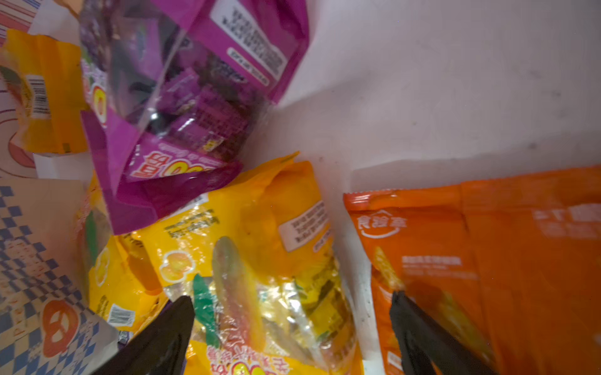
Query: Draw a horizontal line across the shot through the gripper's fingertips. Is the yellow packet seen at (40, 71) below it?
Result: No.
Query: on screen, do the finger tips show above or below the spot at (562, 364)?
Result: Above.
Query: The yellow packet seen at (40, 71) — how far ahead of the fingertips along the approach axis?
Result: Approx. 22.2 cm.
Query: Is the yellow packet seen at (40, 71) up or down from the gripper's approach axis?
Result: Up.
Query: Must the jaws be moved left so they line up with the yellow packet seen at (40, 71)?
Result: yes
